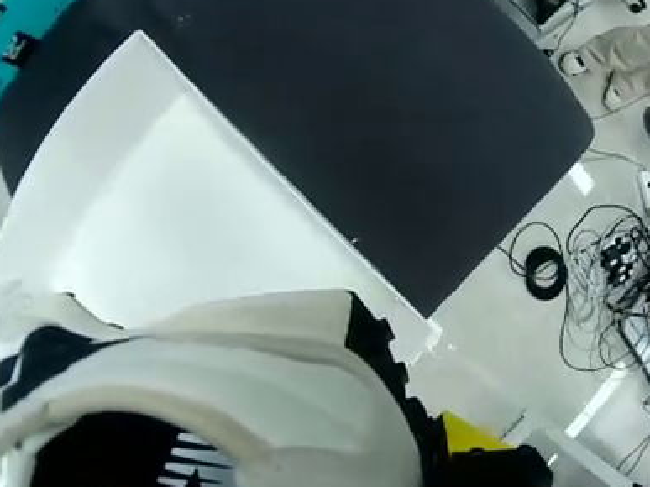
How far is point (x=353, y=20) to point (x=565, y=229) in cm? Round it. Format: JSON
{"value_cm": 119}
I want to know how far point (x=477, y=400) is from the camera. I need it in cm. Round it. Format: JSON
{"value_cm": 114}
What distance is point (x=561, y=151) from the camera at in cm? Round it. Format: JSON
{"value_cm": 38}
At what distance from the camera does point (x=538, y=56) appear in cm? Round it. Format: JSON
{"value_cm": 39}
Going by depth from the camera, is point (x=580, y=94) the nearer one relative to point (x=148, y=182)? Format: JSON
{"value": false}
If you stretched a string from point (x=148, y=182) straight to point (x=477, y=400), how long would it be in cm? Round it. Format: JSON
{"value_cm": 126}
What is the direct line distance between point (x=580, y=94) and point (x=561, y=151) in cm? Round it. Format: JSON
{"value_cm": 120}
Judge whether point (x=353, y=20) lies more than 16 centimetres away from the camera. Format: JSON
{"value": true}
